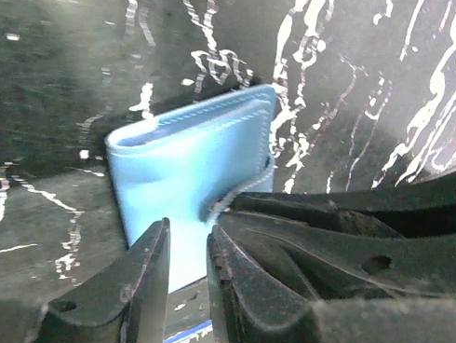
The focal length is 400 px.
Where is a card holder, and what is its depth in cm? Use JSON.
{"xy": [189, 157], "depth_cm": 17.4}
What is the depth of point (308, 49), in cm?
18.7
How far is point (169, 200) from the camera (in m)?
0.19
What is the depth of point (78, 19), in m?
0.13
